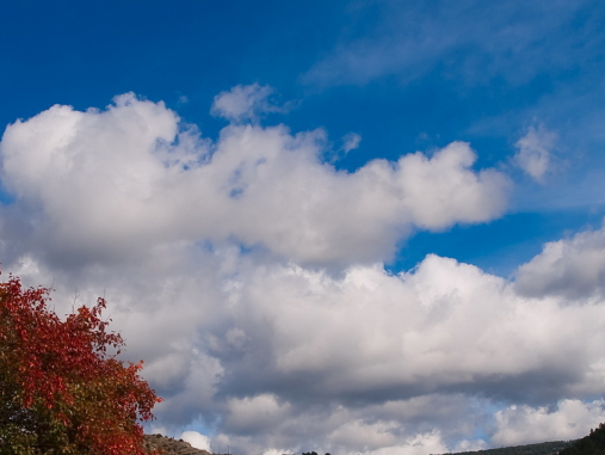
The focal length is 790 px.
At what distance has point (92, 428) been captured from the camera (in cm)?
1390

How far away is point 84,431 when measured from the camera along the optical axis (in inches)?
547

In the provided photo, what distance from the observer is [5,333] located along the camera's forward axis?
44.6 feet

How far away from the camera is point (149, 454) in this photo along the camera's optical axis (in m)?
15.3

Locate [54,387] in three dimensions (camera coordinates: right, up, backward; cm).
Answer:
(-425, -275, -1320)

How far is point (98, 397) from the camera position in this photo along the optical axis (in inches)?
576

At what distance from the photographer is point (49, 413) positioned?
43.8 ft

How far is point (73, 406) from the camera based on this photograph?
1366 cm

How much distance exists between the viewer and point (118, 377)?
49.8 ft

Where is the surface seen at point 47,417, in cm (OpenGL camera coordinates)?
(-450, -335, -1353)

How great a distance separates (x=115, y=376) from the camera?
15.2 metres

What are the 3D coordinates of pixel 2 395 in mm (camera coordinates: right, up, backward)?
(-5212, -2932, -13361)

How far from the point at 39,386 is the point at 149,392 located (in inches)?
122

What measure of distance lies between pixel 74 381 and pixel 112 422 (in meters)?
1.08
